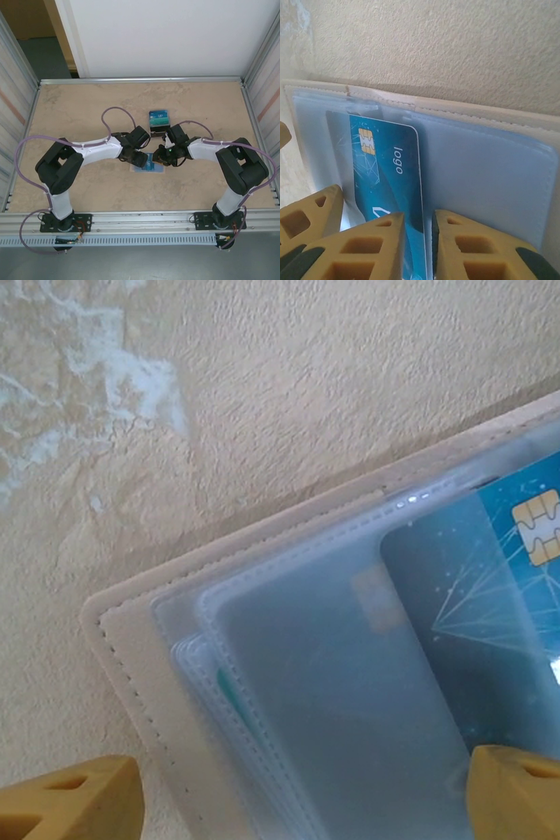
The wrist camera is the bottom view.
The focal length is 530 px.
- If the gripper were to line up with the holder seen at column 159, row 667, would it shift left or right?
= left
